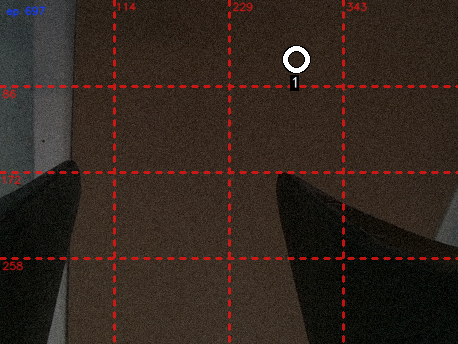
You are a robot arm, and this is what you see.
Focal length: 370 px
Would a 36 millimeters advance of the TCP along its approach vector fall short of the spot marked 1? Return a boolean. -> True
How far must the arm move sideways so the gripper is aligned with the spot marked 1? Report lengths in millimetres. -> 68 millimeters right.
